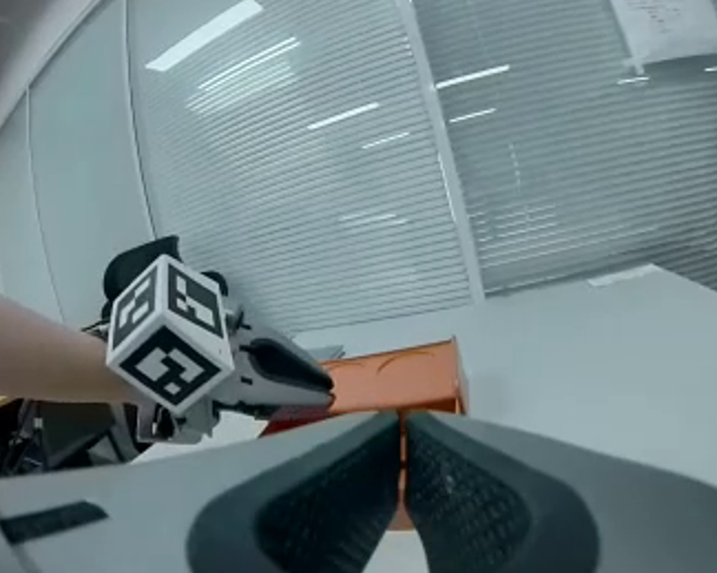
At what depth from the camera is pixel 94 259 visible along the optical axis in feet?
4.220

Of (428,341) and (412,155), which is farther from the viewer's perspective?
(412,155)

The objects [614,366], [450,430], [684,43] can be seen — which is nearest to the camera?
[450,430]

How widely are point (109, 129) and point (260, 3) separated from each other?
2.814 ft

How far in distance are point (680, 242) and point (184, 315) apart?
1039mm

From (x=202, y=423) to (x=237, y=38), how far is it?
3.693ft

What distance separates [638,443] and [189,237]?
1285 mm

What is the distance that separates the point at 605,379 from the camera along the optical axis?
1.209ft

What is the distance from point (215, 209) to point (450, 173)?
0.763 meters

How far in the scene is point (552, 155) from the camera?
700 millimetres

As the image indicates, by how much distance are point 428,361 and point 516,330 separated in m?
0.266

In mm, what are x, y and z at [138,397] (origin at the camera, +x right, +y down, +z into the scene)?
(-186, 96, 259)

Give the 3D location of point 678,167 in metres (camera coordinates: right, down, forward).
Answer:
(0.803, -0.281, 0.585)

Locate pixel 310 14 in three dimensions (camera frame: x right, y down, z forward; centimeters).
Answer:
(-16.0, -78.8, 79.1)

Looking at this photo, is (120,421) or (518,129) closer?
(518,129)

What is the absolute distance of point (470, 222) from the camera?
32.03 inches

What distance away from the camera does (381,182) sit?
858 millimetres

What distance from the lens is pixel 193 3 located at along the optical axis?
0.906m

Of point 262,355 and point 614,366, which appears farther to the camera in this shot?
point 614,366

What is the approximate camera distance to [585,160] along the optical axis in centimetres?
67.3

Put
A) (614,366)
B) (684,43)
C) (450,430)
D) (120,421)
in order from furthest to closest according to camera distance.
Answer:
(120,421) → (684,43) → (614,366) → (450,430)

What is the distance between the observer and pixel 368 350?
2.447 ft

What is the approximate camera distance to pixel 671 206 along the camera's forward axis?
2.031 ft
